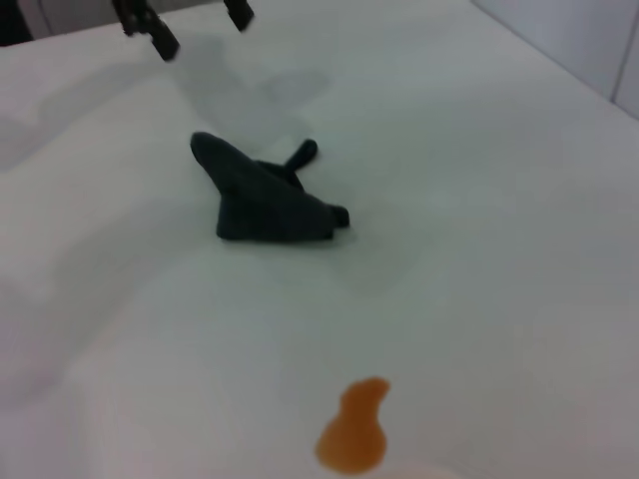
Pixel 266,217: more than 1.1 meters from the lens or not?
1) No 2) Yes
1
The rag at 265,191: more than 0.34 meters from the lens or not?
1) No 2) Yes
2
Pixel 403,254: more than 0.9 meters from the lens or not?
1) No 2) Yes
1
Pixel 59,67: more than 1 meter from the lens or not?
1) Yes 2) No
2
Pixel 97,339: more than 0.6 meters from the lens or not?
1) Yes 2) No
2
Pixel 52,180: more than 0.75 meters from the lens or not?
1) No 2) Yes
1
